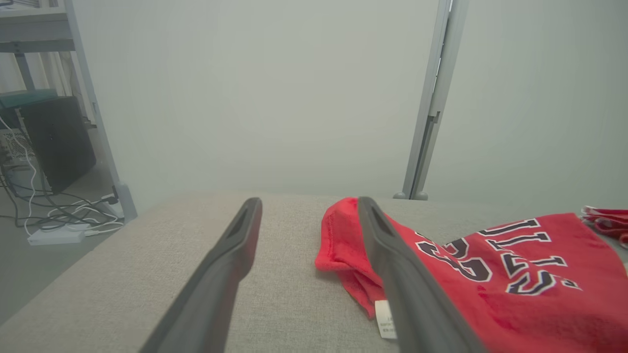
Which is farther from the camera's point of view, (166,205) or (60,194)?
(60,194)

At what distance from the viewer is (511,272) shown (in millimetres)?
225

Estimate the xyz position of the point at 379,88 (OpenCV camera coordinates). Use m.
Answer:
(0.182, -0.232, 0.668)

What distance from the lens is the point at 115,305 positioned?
24.0cm

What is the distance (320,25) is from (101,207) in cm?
118.3

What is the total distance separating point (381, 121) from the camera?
27.69 inches

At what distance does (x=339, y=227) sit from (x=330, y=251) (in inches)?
1.17

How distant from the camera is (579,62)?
0.62 meters

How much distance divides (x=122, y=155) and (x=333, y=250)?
752 mm

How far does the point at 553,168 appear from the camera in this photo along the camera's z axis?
2.450ft

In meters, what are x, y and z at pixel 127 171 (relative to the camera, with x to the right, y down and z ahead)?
(-0.577, -0.001, 0.735)

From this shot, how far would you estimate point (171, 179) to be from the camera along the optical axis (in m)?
0.75

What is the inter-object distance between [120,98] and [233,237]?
31.33 inches

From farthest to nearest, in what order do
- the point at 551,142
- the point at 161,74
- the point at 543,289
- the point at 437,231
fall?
1. the point at 551,142
2. the point at 161,74
3. the point at 437,231
4. the point at 543,289

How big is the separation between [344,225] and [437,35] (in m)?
0.61

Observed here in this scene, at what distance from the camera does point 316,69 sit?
0.65 meters

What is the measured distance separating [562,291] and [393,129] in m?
0.57

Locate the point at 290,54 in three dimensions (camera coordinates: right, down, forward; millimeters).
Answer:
(-63, -307, 628)

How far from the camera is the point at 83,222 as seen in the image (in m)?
1.00

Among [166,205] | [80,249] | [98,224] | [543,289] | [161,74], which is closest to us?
[543,289]

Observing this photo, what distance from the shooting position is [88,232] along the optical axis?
1.03 m

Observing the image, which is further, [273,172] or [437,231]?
[273,172]

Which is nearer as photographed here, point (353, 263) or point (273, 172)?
point (353, 263)
